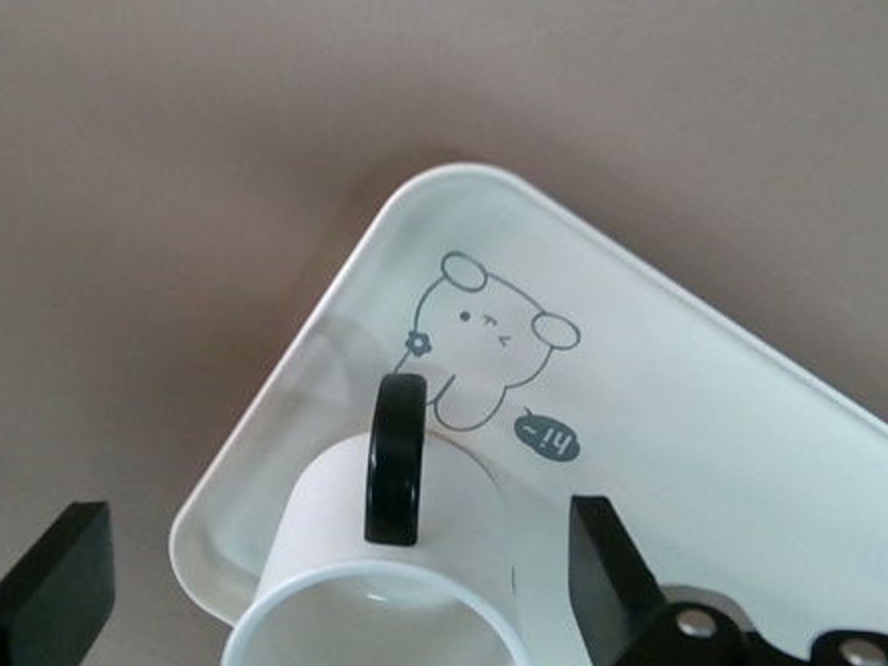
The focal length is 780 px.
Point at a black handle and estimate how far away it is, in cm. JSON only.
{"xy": [395, 465], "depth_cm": 23.1}
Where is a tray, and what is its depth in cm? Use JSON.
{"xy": [573, 365], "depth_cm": 29.3}
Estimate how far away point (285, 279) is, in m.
0.292
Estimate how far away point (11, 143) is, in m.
0.285
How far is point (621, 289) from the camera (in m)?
0.283
